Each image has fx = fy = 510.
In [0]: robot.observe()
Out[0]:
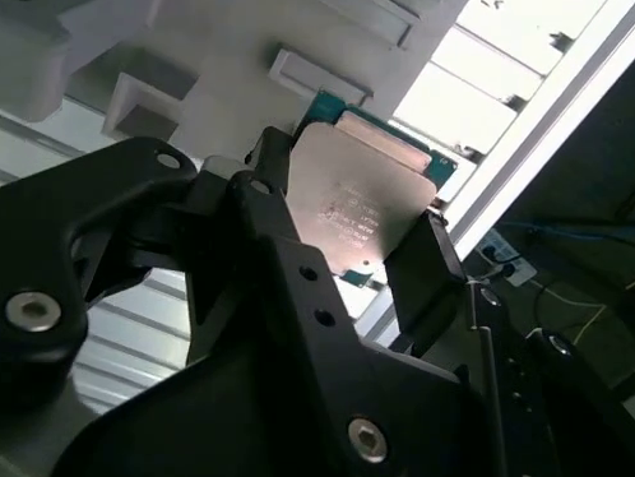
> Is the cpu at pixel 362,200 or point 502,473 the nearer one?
point 502,473
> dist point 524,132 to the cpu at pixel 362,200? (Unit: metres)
0.206
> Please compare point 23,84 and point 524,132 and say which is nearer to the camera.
point 23,84
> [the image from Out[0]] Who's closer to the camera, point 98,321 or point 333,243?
point 333,243
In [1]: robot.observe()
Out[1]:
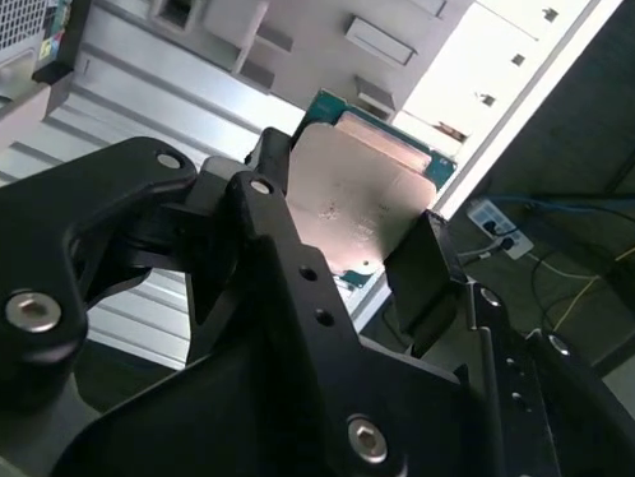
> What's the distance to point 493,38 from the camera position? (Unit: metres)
0.402
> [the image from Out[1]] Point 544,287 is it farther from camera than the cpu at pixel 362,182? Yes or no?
yes
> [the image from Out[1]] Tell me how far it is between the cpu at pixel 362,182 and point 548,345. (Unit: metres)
0.062
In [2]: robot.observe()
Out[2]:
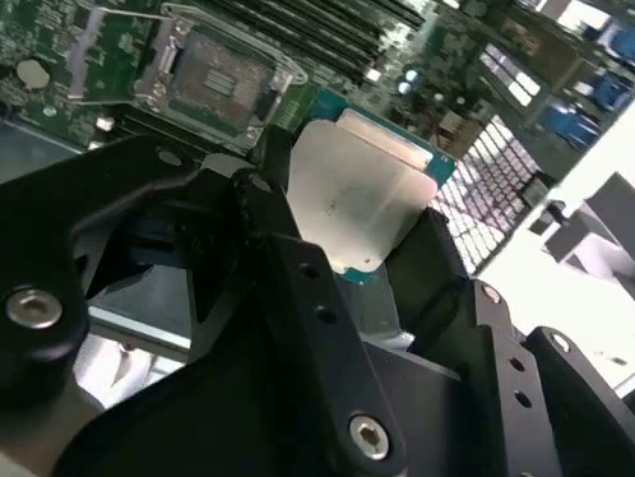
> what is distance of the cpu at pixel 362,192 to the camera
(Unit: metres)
0.143
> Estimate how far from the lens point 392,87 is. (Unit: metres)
0.346
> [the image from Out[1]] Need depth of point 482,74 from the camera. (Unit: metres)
0.418
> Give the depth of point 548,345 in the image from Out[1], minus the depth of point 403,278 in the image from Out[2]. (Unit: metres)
-0.034
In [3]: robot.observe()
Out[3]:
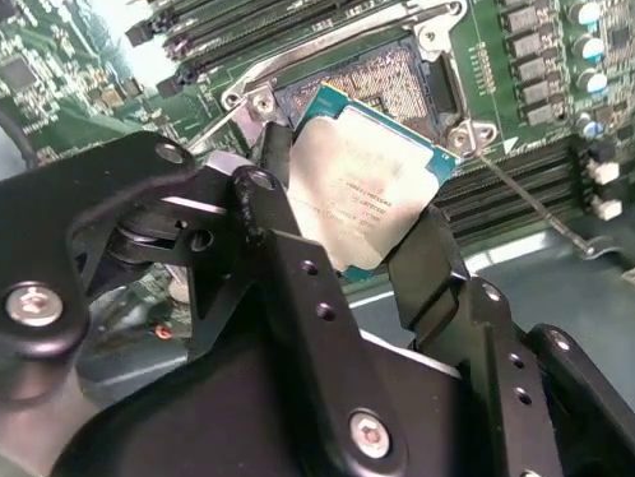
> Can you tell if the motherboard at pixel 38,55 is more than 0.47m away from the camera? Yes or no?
no
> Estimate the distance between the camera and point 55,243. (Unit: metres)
0.070
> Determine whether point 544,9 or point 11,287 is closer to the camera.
point 11,287
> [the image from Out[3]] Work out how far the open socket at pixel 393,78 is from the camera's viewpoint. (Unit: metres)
0.200
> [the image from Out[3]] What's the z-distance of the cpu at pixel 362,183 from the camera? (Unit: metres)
0.142
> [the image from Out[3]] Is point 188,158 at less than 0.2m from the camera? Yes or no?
yes
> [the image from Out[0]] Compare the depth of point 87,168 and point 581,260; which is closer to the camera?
point 87,168
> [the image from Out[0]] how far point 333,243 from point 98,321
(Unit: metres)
0.318
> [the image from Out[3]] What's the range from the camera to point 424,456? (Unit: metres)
0.073
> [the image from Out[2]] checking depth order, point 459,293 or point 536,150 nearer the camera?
point 459,293
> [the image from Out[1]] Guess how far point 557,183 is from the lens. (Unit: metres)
1.373
